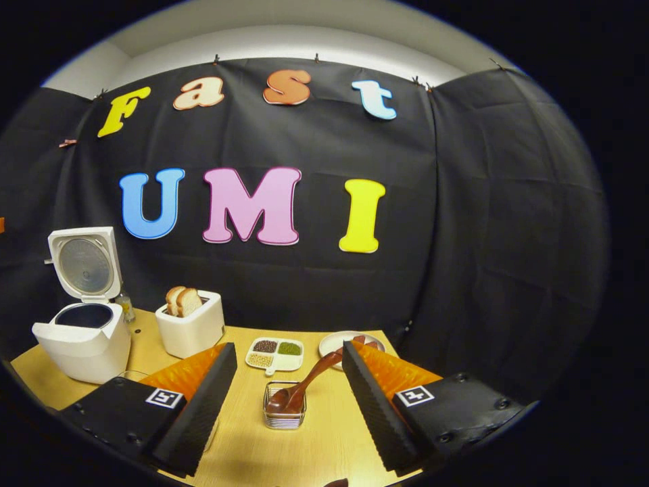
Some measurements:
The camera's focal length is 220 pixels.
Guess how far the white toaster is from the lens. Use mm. 429
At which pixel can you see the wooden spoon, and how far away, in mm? column 307, row 382, 320 mm
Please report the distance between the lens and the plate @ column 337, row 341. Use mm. 624
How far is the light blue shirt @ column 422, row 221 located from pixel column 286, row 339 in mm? Not visible.
